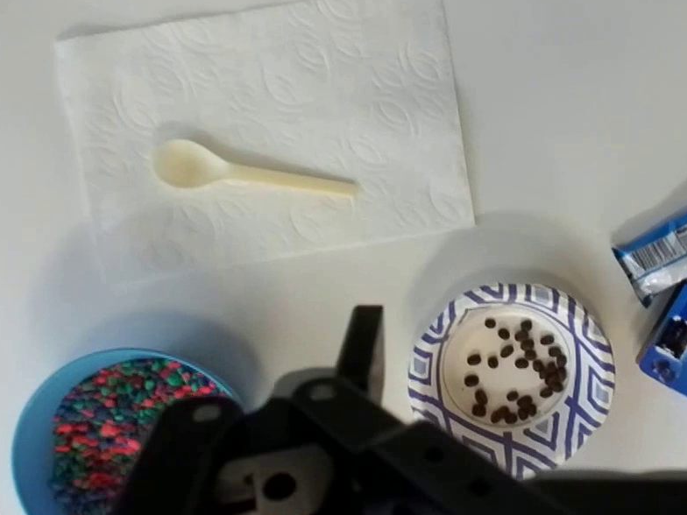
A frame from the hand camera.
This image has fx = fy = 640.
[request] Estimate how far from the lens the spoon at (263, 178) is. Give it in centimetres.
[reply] about 49.0 centimetres
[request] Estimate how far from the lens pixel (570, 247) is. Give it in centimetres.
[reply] about 46.7 centimetres
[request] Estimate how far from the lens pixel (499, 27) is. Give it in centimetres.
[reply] about 45.5 centimetres
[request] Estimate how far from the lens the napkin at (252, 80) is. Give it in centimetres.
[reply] about 48.6 centimetres
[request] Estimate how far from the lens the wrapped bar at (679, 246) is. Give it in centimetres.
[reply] about 43.2 centimetres
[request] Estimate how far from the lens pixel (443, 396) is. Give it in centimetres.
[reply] about 48.9 centimetres
